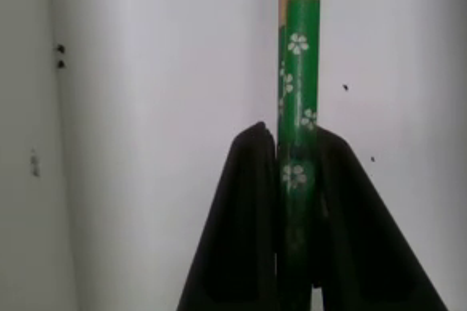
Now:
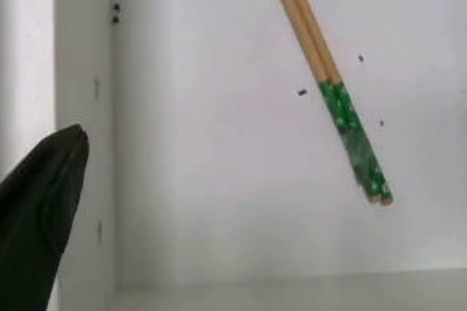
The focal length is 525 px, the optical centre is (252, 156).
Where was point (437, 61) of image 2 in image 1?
[367, 95]
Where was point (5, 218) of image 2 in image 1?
on the gripper
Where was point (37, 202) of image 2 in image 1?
on the gripper
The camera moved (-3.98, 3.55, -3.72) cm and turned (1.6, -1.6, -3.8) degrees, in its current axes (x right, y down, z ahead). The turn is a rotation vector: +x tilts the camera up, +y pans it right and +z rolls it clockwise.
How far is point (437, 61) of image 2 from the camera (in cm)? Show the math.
Match in image 1: (367, 95)
Lens distortion: small
With the camera's turn undone = (367, 95) rotated by (-1.6, 1.6, 3.8) degrees = (385, 118)
Parallax in y = 118 - 61 = 57 px
Pixels from centre = 118 - 156 = -38 px
Depth = (focal length * move down - pixels from centre * move ahead) / parallax = (525 * 3.55 - (-38) * (-3.72)) / 57 = (1863.75 - 141.36) / 57 = 1722.39 / 57 = 30.2 cm
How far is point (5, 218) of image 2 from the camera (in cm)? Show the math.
Match in image 1: it moves with the camera, so can't triangulate
Estimated depth: about 8.8 cm
